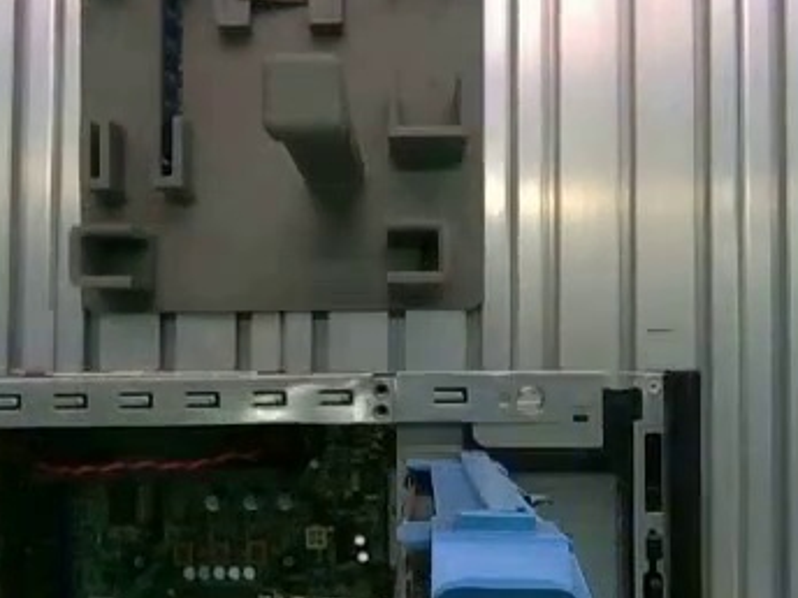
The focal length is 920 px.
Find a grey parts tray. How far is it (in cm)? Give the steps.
Position in the image: (221, 59)
Edge pixels: (82, 96), (481, 96)
Apparent size = 481 - 82 = 399 px
Real size ~ 20.7 cm
Distance from the camera = focal length * real size / apparent size = 920 * 20.7 / 399 = 47.7 cm
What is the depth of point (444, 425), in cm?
31.5
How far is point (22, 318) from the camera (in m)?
0.48
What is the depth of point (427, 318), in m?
0.48
